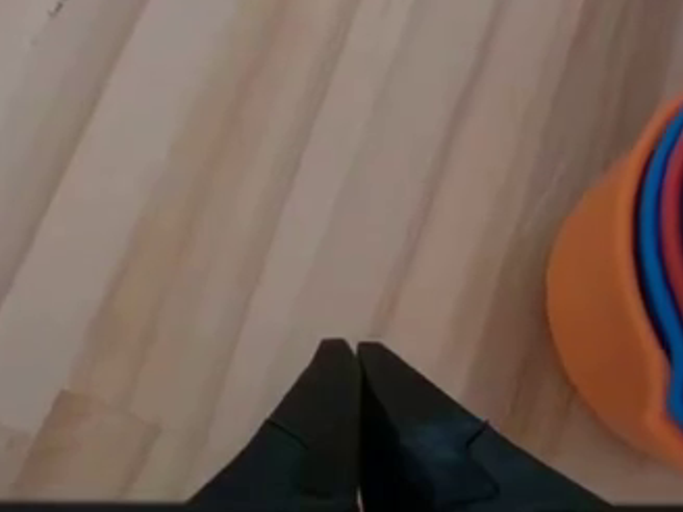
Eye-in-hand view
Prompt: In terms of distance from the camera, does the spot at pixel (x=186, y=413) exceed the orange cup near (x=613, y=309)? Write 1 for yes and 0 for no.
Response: 1

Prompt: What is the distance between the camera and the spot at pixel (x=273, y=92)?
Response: 0.183m

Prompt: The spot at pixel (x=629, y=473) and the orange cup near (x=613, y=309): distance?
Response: 0.059m

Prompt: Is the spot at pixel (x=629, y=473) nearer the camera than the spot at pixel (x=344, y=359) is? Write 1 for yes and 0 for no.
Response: 0

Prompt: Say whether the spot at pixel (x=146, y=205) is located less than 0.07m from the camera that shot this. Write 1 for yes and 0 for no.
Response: 0

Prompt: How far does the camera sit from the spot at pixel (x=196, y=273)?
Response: 0.168m

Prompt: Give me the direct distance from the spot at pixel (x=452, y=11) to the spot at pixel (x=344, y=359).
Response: 0.131m

